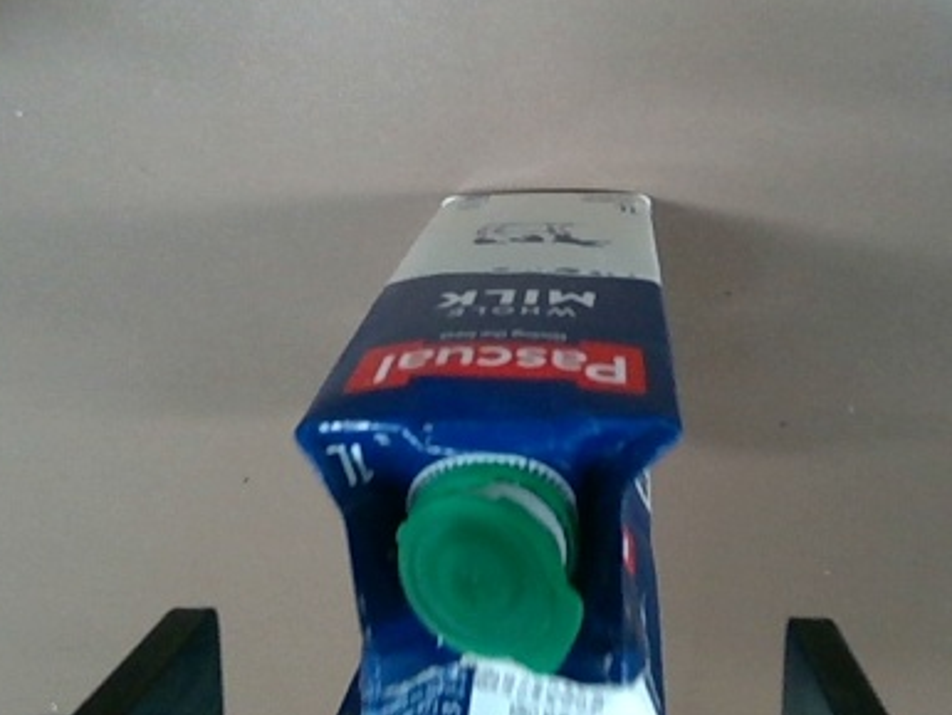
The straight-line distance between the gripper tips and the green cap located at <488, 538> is 1.0 in.
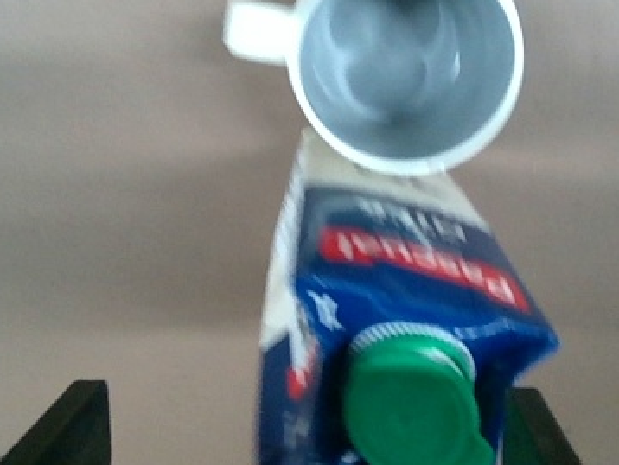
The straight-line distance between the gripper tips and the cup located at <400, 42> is 7.9 in.
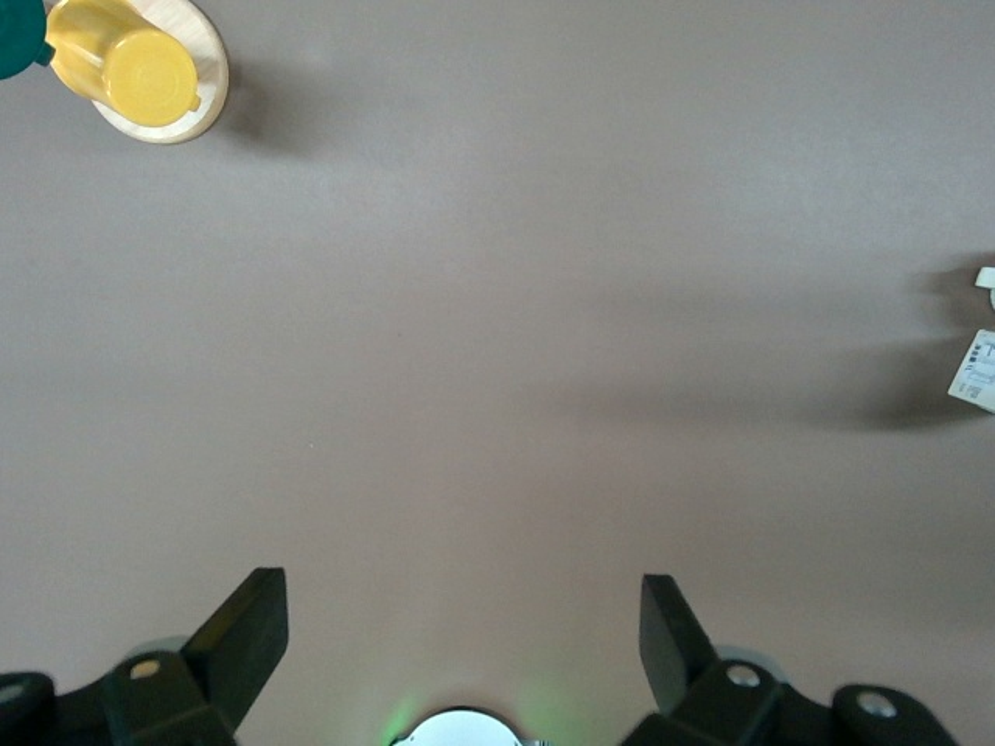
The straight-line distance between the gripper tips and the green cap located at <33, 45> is 16.3 in.
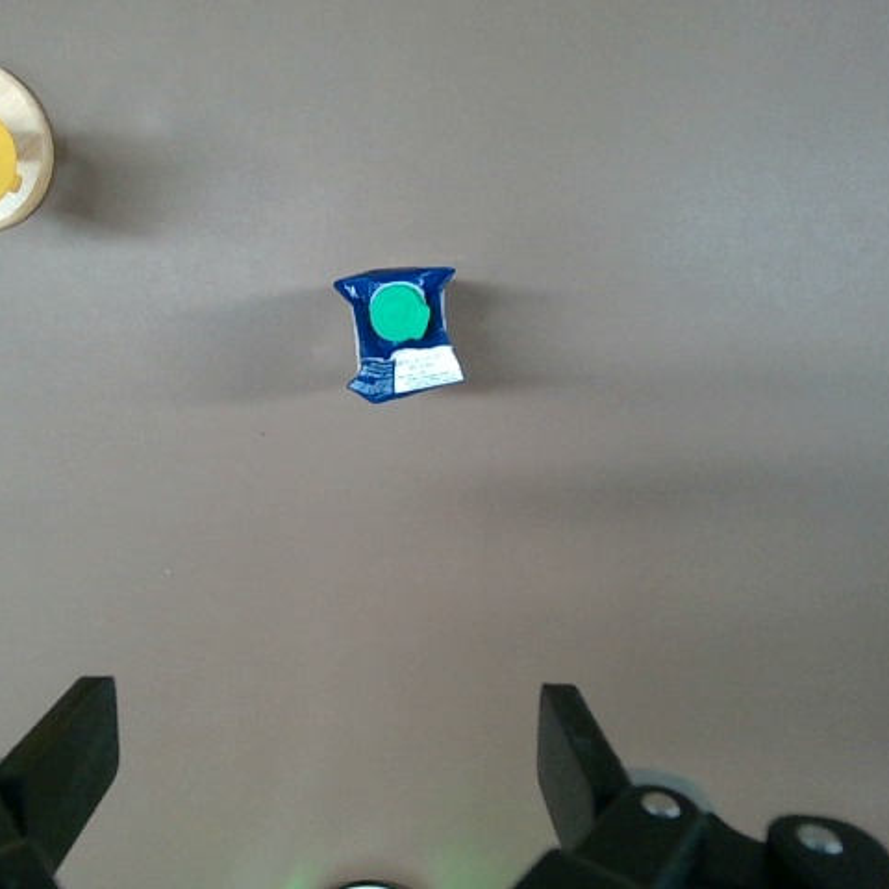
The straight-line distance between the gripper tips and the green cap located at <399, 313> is 10.6 in.
